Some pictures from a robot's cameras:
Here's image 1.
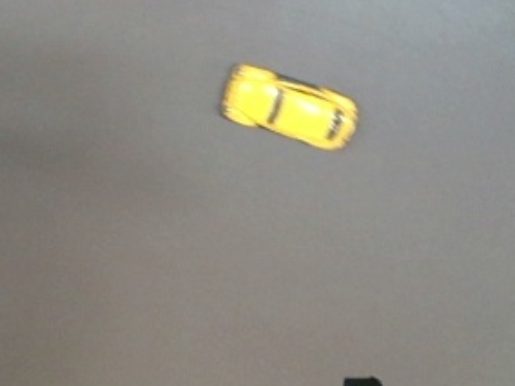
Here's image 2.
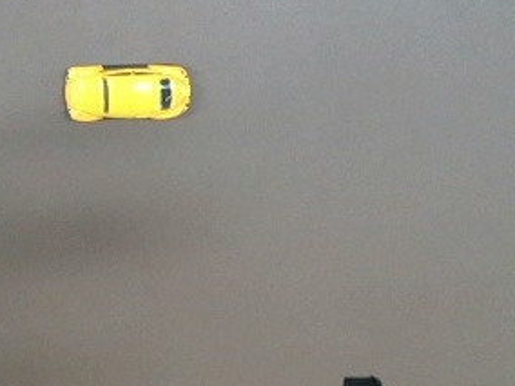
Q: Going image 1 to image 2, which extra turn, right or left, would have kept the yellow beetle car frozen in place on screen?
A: left
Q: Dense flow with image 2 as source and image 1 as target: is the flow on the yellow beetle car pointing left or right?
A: right
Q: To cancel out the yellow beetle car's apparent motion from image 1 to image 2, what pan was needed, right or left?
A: left
